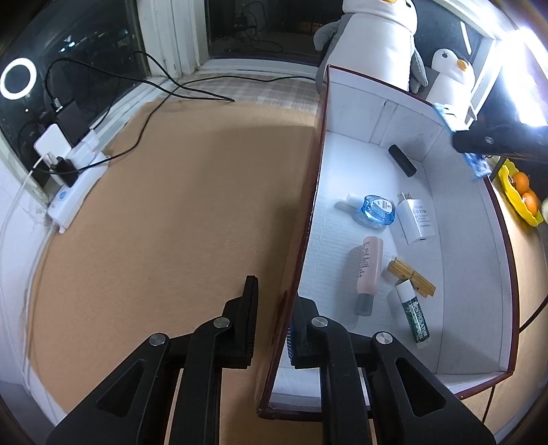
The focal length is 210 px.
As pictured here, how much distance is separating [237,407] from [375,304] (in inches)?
5.90

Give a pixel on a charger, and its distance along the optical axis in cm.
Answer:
(415, 219), 18.2 cm

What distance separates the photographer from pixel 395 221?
20.8 centimetres

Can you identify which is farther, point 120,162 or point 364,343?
point 120,162

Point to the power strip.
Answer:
(75, 195)

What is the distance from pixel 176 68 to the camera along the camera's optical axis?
0.362 meters

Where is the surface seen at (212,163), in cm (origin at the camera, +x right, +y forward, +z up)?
(-6.9, 23.7, 7.7)

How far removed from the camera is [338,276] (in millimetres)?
178

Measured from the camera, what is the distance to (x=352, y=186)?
0.229 m

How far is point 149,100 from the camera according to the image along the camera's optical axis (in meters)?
0.330

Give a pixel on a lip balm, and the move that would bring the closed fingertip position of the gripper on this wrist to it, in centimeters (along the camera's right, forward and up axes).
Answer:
(413, 316), offset (13.2, 1.8, -4.7)

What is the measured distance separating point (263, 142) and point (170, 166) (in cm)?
12.4

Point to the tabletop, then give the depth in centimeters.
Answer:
(171, 223), 19.7 centimeters

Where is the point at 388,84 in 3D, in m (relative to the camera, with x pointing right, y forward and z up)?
(0.147, 0.185, 0.178)

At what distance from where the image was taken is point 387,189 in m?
0.230

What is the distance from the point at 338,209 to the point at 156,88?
459 millimetres

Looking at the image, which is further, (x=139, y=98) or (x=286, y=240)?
(x=139, y=98)

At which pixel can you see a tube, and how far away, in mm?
(368, 270), 164 mm

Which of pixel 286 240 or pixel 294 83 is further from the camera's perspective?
pixel 294 83

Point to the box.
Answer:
(472, 239)

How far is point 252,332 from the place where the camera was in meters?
0.079

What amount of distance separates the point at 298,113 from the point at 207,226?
0.768ft

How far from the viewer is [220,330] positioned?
7.3cm
